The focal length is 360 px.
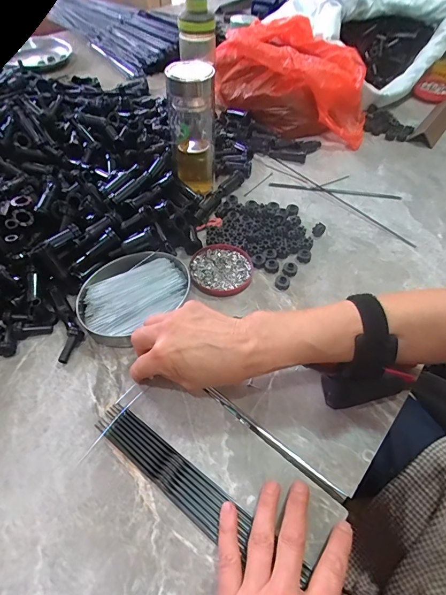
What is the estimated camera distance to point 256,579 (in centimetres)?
25.3

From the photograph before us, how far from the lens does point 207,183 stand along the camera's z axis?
0.576 metres

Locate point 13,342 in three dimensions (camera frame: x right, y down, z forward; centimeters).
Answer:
(-22.3, 4.8, 38.4)

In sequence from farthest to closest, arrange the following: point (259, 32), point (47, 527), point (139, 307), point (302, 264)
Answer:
1. point (259, 32)
2. point (302, 264)
3. point (139, 307)
4. point (47, 527)

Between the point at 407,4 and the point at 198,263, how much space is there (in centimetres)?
84.0

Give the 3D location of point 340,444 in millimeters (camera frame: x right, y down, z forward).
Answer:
(111, 139, 341)

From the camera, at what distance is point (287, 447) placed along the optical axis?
0.337m

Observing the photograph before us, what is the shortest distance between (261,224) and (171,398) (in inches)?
10.93

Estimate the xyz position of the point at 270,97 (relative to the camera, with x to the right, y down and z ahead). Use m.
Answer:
(0.085, -0.359, 0.646)

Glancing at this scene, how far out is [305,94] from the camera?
0.653m

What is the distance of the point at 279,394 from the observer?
14.60 inches

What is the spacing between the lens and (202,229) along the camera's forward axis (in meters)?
0.518

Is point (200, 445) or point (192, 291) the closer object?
point (200, 445)

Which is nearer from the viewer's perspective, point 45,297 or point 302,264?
point 45,297

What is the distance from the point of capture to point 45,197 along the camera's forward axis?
1.548ft

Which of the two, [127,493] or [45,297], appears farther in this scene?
[45,297]

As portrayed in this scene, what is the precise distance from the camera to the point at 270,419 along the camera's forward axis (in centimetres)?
35.4

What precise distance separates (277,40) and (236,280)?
61.3 centimetres

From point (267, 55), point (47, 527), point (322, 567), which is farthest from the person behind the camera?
point (267, 55)

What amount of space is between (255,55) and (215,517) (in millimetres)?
719

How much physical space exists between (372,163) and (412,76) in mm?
265

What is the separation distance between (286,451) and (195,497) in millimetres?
91

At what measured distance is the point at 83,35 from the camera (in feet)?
3.063
